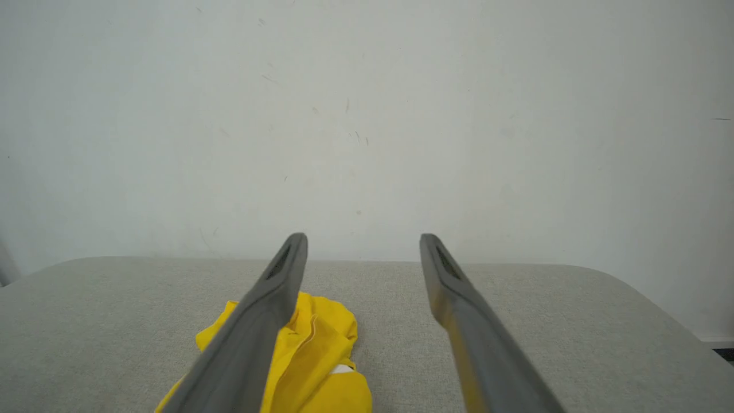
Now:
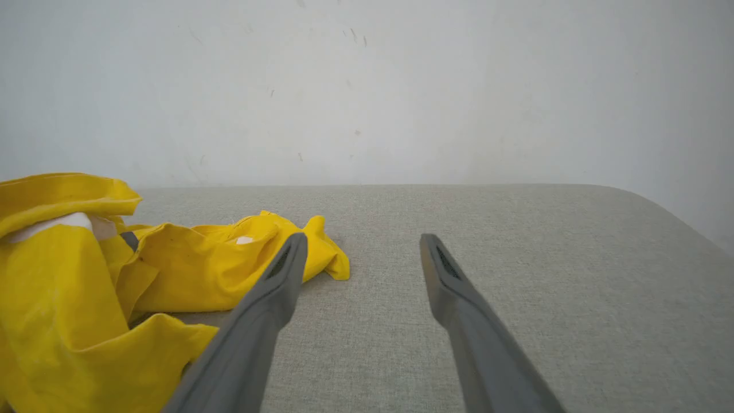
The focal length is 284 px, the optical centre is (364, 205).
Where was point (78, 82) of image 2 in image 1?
[112, 159]
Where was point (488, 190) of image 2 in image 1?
[474, 271]
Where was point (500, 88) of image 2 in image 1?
[482, 178]
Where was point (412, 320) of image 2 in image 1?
[405, 400]
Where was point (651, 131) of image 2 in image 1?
[618, 215]
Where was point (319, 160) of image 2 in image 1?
[322, 235]
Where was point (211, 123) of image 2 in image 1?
[227, 199]
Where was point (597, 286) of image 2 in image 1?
[568, 368]
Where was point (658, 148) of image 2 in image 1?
[628, 230]
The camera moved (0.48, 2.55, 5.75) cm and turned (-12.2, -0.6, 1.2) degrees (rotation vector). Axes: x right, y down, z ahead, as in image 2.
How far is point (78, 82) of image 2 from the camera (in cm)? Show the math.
In image 1: (112, 159)
Lens distortion: too large to triangulate
Estimated depth: about 56.1 cm
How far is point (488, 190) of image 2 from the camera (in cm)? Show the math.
In image 1: (474, 271)
Lens distortion: small
Without the rotation = (474, 271) rotated by (12.2, 0.6, -1.2) degrees = (475, 207)
Shift in y = 207 - 190 = 17 px
Pixels from centre = 207 - 205 = 2 px
Depth = (focal length * move down - pixels from centre * move ahead) / shift = (284 * 2.55 - 2 * 5.75) / 17 = (724.2 - 11.5) / 17 = 712.7 / 17 = 41.9 cm
